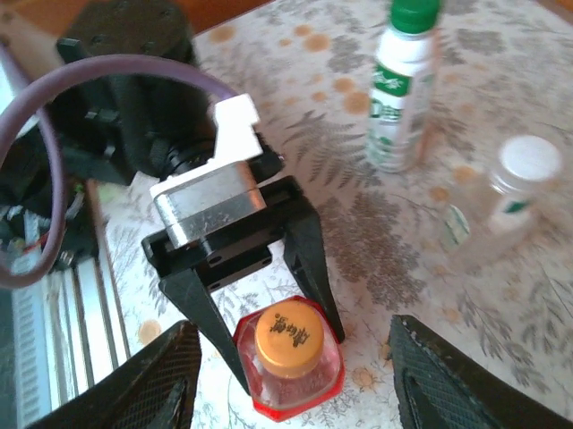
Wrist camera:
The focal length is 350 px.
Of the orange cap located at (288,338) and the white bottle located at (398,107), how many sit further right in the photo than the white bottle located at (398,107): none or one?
none

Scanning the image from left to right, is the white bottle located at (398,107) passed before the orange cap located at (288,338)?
no

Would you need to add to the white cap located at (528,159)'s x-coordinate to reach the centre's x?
no

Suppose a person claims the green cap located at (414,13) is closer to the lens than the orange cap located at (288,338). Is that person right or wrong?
wrong

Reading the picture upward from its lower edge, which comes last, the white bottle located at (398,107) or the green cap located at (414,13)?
the green cap

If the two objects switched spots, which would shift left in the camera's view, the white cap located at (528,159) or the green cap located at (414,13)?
the white cap

